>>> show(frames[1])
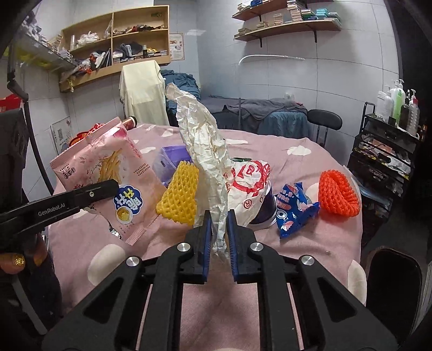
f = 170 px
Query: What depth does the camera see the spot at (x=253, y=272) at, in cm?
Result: 6.6
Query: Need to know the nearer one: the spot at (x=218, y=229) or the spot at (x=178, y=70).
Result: spot at (x=218, y=229)
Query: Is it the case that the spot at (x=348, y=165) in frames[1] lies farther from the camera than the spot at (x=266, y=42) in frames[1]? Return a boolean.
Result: False
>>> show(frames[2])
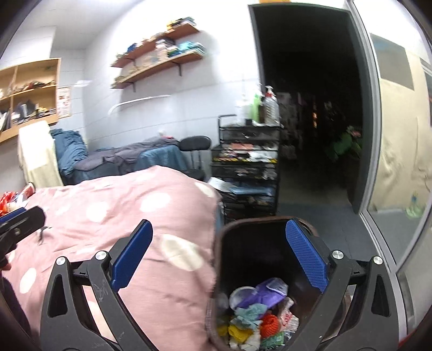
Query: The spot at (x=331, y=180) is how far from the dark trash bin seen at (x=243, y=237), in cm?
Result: 228.1
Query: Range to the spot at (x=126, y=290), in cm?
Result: 13.4
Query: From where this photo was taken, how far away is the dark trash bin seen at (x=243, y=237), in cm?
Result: 36.5
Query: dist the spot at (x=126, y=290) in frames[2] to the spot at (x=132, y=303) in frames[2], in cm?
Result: 1.9
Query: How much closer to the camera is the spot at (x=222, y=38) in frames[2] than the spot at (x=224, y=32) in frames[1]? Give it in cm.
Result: 63.6
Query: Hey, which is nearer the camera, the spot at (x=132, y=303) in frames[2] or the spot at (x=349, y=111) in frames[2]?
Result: spot at (x=132, y=303) in frames[2]
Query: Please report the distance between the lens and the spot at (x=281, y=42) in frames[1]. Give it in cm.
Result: 116.9
